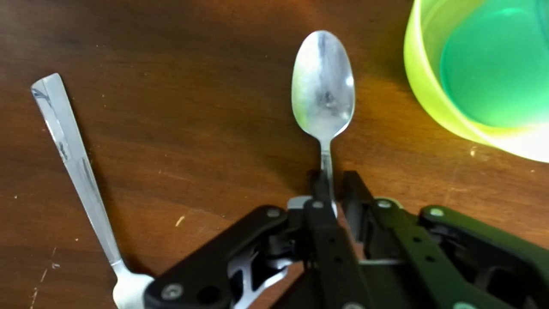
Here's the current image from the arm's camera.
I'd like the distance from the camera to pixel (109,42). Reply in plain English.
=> It's about 18.1 cm away.
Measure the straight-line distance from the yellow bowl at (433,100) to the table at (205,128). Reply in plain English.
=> It comes to 11.7 cm.
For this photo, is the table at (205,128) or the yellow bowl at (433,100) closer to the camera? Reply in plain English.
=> The yellow bowl sits closer.
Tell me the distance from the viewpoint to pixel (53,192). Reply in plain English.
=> Approximately 18.0 cm.
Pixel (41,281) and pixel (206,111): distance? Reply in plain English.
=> About 13.4 cm.
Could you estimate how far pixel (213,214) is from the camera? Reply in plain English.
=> That's 17.6 cm.
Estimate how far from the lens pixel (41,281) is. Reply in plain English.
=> Pixel (41,281) sits about 17.9 cm away.
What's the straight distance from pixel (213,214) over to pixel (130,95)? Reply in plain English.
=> It comes to 8.3 cm.
